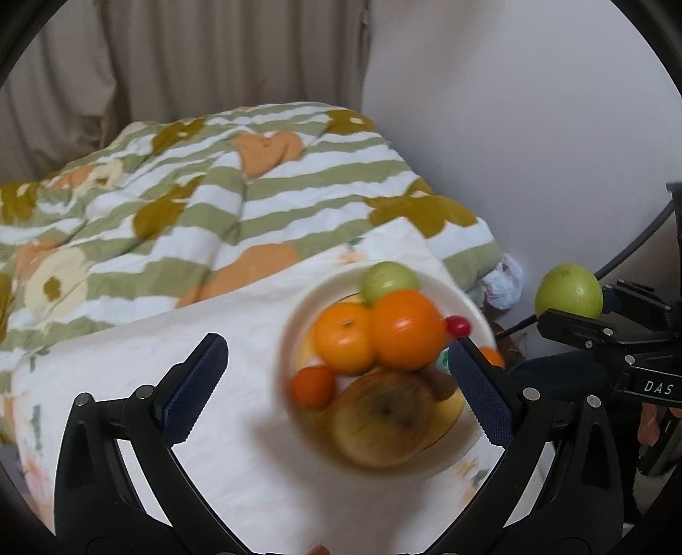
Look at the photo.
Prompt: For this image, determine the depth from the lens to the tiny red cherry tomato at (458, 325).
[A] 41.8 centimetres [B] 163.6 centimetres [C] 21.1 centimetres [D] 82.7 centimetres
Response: [C]

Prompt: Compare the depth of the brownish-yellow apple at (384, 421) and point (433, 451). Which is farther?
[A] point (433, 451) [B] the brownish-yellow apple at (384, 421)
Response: [A]

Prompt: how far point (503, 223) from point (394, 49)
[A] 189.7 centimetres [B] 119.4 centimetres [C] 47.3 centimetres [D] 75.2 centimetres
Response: [D]

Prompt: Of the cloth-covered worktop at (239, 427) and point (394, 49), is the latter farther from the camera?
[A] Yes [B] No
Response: [A]

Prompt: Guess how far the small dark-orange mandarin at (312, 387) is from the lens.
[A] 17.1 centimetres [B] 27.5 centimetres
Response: [A]

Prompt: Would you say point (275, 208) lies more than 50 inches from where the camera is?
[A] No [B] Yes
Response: [A]

